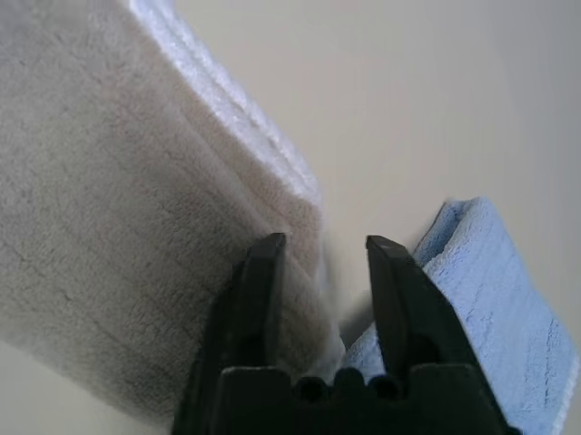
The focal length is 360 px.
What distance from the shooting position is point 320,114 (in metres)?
0.173

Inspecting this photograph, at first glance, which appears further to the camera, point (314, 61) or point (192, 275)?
point (314, 61)

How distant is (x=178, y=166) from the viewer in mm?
124

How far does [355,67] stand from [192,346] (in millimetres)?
157

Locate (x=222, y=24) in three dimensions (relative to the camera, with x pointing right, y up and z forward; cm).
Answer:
(-2.6, 7.8, 14.4)

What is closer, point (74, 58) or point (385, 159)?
point (74, 58)

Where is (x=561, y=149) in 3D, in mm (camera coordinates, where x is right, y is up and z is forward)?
(288, 71, 372)

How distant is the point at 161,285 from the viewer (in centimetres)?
11.9

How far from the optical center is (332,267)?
0.564 ft

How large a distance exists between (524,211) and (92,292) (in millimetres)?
331

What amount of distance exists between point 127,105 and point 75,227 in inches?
1.65

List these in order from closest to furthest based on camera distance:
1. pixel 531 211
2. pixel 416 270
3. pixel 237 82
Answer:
1. pixel 416 270
2. pixel 237 82
3. pixel 531 211

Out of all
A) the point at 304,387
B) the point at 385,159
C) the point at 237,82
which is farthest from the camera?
the point at 385,159

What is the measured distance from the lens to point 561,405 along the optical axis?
0.192 m

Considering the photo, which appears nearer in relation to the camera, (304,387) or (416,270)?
(304,387)

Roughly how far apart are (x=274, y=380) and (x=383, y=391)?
0.066ft

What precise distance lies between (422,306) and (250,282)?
0.043 meters

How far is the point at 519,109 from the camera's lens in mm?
315

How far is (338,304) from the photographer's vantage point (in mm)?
173

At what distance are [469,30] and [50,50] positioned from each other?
28.3 centimetres

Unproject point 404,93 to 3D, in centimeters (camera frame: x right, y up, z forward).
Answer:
(7.1, 7.4, 21.4)

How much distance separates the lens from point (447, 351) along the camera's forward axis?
74mm

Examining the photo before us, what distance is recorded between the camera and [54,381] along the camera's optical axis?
0.108 m
